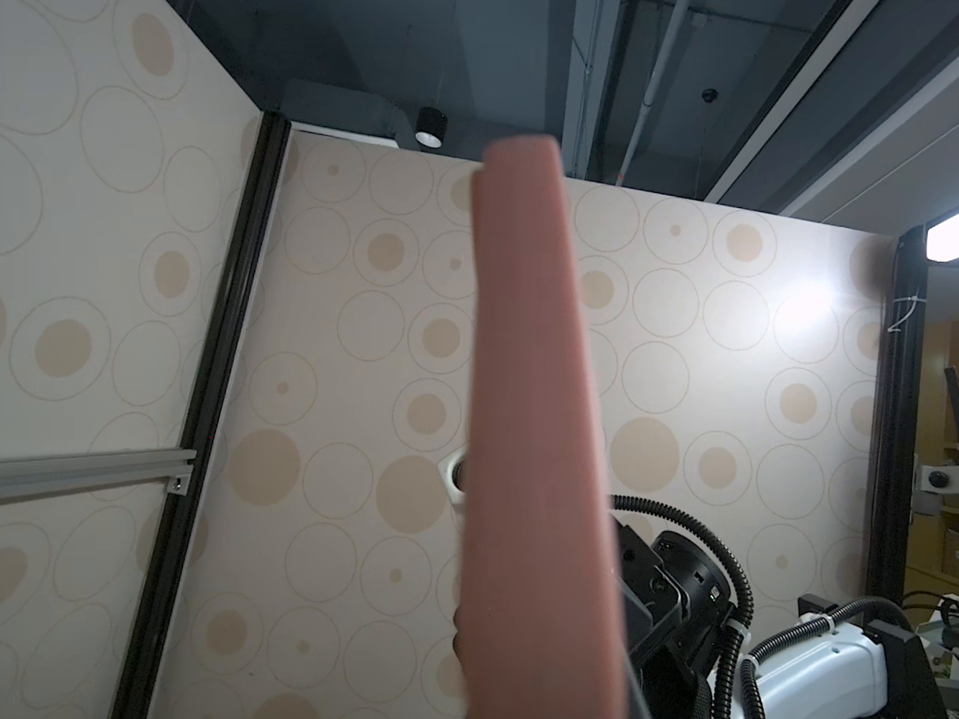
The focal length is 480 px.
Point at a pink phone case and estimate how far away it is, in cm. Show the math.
Pixel: (539, 456)
Endpoints: (462, 469), (604, 462)
Size in pixels = √((604 − 462)² + (469 − 462)²) = 142 px
True size ≈ 1.9 cm
Depth = focal length × true size / size in pixels = 480 × 1.9 / 142 = 6.4 cm
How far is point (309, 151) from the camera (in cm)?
78.9
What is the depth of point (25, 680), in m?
0.529
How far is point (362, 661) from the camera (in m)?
0.690
